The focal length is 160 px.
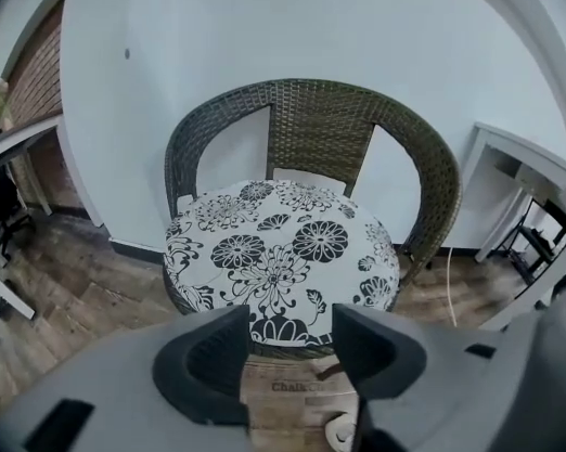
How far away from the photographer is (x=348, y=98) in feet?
1.095

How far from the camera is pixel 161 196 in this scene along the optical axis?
46.3 cm

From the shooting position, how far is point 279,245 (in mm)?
236

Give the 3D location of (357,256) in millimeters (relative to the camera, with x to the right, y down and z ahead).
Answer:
(105, 44, 217)

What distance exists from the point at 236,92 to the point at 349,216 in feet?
1.329

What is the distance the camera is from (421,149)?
24.5cm

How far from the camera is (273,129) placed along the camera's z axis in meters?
0.398

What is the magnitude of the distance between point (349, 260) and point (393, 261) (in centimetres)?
8.1

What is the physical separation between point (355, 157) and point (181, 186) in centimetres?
40.8

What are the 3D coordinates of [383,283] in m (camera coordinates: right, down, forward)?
(0.127, 0.074, 0.183)

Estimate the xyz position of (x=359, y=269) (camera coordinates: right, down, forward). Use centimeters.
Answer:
(10.0, 5.7, 19.8)

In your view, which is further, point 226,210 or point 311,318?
point 226,210

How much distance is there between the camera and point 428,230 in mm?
203

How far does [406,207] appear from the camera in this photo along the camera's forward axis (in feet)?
1.996

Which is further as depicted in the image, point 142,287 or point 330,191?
point 142,287

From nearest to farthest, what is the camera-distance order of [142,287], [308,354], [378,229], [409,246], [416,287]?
[308,354], [409,246], [378,229], [142,287], [416,287]

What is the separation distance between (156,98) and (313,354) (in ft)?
2.181

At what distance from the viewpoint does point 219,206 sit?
0.317 metres

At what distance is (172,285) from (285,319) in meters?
0.136

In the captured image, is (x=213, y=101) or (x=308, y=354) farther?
(x=213, y=101)

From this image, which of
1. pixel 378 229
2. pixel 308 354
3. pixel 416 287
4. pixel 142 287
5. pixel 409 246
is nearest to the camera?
pixel 308 354

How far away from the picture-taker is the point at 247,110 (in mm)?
359

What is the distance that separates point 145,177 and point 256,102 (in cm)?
37.9
